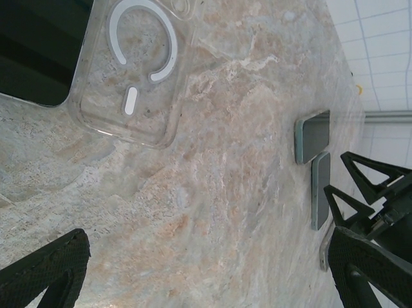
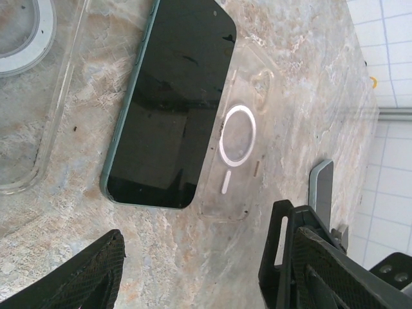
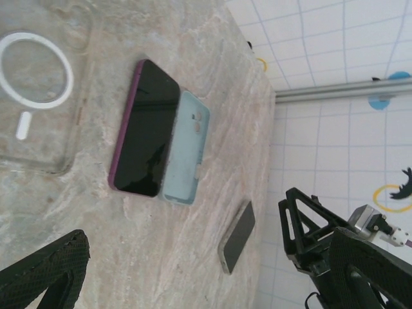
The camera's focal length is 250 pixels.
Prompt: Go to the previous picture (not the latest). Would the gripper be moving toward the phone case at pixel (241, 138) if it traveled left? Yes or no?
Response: no

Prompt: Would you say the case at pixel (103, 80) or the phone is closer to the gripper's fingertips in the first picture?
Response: case

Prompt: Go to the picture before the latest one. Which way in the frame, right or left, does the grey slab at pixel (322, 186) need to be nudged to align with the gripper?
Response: left

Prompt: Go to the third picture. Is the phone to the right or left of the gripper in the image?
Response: left

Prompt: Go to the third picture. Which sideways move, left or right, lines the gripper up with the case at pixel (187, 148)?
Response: left

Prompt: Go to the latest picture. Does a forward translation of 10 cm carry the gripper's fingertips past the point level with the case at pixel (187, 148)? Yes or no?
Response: no

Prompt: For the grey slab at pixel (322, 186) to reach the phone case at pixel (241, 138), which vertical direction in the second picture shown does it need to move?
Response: up

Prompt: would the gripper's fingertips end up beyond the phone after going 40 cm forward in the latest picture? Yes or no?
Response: yes

